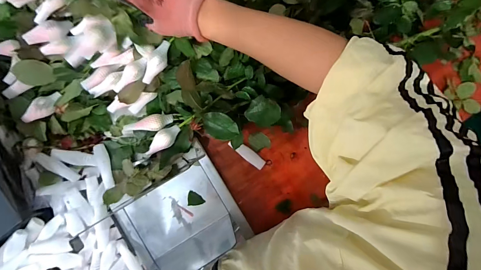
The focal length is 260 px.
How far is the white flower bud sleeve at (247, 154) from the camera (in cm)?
55.4
